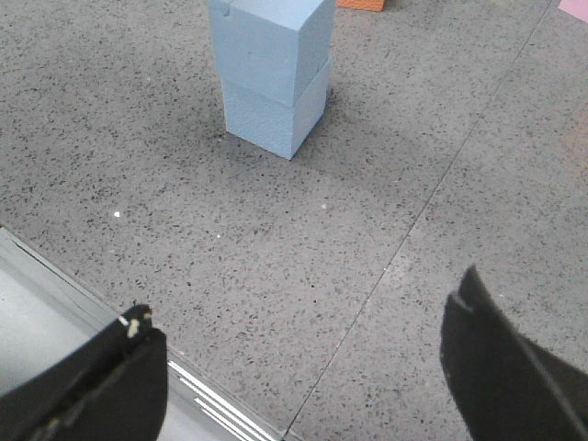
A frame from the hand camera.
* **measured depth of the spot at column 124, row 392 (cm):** 9.3
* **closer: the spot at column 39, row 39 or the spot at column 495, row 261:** spot at column 495, row 261
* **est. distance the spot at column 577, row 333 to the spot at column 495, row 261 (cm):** 6.6
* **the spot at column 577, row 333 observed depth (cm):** 29.6
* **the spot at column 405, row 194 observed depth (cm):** 34.6
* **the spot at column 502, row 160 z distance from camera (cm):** 37.0
